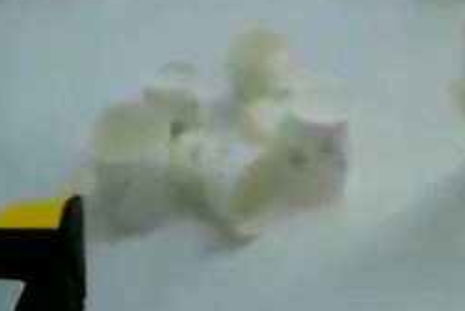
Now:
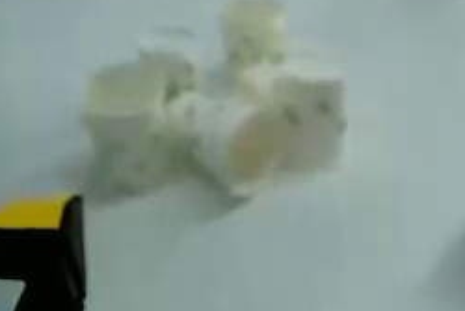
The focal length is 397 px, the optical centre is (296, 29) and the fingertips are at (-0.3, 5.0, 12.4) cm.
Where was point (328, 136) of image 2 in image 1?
[332, 175]
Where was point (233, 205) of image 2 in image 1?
[238, 245]
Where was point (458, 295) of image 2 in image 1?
out of view
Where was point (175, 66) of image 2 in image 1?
[180, 107]
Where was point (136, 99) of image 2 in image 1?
[140, 143]
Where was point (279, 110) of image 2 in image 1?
[283, 153]
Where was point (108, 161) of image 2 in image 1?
[113, 200]
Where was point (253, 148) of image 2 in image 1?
[258, 189]
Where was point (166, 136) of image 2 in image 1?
[170, 177]
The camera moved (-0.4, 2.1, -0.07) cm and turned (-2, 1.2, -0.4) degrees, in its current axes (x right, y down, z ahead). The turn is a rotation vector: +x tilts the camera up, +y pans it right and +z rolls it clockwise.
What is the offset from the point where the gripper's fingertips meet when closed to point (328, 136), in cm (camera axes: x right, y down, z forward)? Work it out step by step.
In image 1: (332, 175)
Lens distortion: too large to triangulate
Depth ~ 30.7 cm
Right of the camera ~ 2.5 cm
Down from the camera ~ 8.5 cm
Offset = (right, down, depth) - fingertips = (2.5, 8.5, 30.7) - (-0.3, 5.0, 12.4) = (2.8, 3.5, 18.3) cm
Would closing now pinch that exact spot? no
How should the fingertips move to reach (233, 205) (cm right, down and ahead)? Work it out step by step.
In image 1: (238, 245)
Lens distortion: too large to triangulate
Depth ~ 27.6 cm
Right of the camera ~ -4.7 cm
Down from the camera ~ 13.3 cm
Offset = (right, down, depth) - fingertips = (-4.7, 13.3, 27.6) - (-0.3, 5.0, 12.4) = (-4.4, 8.3, 15.2) cm
Would closing now pinch that exact spot? no
